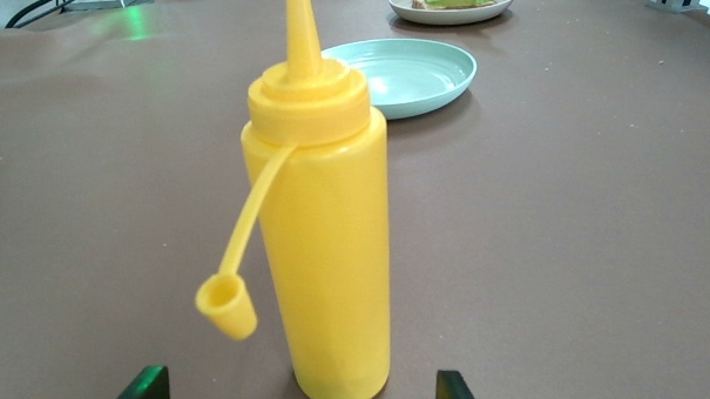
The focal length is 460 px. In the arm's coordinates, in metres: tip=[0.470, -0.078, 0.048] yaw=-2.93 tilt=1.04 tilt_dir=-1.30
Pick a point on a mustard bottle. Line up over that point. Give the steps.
Mustard bottle: pixel (315, 135)
Going straight down, the gripper lands at: (307, 379)
Gap right in the image ≈ 0.014 m
Gap up in the image ≈ 0.019 m
Image right, in the arm's axes = (cos(yaw), sin(yaw)) = (cos(-2.93), sin(-2.93)) = (-0.978, -0.210)
Image up, in the arm's axes = (-sin(yaw), cos(yaw)) = (0.210, -0.978)
Move = gap right × image right + gap up × image up = 0.014 × (-0.978, -0.210) + 0.019 × (0.210, -0.978) = (-0.010, -0.022) m
Target = tip + move = (0.470, -0.078) + (-0.010, -0.022) = (0.460, -0.100) m
Length of the move = √((-0.010)² + (-0.022)²) = 0.024 m
Lined up before moving (within 0.02 m)? 0.024 ≥ 0.02, so no
